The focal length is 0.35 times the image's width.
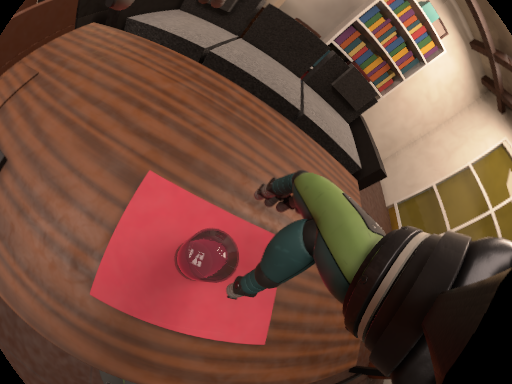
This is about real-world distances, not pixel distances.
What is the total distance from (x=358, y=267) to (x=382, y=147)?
3.691 m

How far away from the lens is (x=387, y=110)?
86.13 inches

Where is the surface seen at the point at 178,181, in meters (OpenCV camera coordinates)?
(-0.149, -0.020, 0.327)

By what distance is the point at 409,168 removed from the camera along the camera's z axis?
7.725ft

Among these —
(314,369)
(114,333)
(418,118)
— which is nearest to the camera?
(114,333)

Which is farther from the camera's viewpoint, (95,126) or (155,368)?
(95,126)

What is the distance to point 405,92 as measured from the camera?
5.966 ft

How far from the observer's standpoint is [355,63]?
133.0 cm

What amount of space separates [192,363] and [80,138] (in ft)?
1.525

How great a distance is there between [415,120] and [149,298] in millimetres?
3745

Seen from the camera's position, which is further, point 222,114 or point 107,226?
point 222,114

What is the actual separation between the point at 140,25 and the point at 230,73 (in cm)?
72.3

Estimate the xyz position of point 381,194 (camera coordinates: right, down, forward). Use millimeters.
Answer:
(2168, 43, 2607)

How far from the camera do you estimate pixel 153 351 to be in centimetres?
17.3

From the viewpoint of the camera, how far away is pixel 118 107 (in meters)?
0.298

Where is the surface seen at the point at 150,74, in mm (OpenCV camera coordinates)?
(-305, -340, 383)

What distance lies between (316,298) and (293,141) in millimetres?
506

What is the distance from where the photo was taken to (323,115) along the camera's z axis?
122.7 centimetres

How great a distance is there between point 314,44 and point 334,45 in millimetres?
637

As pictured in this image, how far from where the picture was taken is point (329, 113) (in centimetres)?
135.5

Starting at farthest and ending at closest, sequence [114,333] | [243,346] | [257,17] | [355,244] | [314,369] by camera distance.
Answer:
1. [257,17]
2. [314,369]
3. [243,346]
4. [114,333]
5. [355,244]

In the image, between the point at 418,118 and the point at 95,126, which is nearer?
the point at 95,126

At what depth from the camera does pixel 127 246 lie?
220 mm
